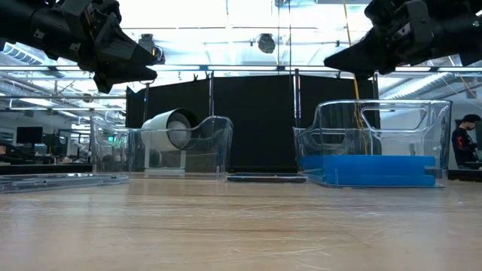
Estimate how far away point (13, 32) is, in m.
0.310
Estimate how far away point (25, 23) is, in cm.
30.5
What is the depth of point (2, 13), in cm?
29.9
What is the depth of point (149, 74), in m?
0.376
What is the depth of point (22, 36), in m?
0.313
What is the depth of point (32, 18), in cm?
30.5
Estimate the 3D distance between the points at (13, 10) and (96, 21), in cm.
10.4
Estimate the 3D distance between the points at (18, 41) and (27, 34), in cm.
2.6
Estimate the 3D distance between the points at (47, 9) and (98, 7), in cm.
5.8
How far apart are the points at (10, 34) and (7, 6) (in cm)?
3.2
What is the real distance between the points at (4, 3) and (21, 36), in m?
0.039
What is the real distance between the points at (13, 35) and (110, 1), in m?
0.126
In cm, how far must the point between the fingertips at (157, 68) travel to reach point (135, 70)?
3.8
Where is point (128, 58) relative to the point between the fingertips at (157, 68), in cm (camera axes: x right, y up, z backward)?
-2.4, 0.2, 4.0
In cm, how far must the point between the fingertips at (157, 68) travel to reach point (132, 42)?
4.7
